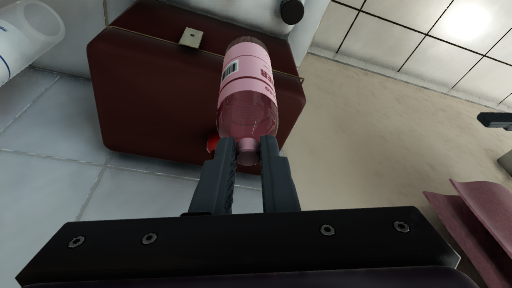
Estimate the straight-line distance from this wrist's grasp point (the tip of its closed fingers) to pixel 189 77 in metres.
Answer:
0.172

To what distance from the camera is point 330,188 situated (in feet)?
1.615

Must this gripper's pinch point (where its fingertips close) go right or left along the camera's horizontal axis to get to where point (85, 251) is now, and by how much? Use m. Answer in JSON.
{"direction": "left", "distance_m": 0.041}

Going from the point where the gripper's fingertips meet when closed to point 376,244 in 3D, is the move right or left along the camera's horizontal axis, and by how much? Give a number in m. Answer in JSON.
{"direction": "right", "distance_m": 0.037}

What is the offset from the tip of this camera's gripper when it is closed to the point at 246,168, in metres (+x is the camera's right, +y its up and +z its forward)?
(-0.011, -0.038, 0.255)

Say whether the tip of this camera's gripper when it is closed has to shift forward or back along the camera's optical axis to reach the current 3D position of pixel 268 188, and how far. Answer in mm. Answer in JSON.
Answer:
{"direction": "back", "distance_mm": 55}

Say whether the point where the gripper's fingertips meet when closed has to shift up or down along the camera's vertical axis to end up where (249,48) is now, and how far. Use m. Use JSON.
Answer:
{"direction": "up", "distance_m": 0.089}

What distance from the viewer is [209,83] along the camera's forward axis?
301 millimetres

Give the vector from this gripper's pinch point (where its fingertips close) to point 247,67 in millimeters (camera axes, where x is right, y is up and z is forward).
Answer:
(-1, 64, 29)

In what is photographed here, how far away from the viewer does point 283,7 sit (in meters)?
0.386

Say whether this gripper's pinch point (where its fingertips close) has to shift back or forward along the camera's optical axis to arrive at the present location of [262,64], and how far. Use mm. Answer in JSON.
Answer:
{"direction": "forward", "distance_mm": 41}

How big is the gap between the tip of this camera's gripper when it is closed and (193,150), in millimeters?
239

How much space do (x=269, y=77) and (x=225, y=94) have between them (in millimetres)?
44

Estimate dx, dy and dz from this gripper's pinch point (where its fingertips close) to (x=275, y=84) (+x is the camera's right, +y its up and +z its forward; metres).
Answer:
(0.031, 0.081, 0.153)

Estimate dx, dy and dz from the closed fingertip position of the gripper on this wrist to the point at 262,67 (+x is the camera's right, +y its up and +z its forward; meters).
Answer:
(0.011, 0.066, 0.037)

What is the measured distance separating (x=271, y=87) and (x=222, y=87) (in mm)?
38

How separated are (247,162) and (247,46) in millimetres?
117

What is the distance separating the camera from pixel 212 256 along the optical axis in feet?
0.206

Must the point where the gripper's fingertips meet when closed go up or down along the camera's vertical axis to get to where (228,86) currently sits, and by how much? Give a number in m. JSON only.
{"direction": "up", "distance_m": 0.046}

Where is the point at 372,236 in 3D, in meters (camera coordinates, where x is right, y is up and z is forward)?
(0.032, -0.025, 0.066)
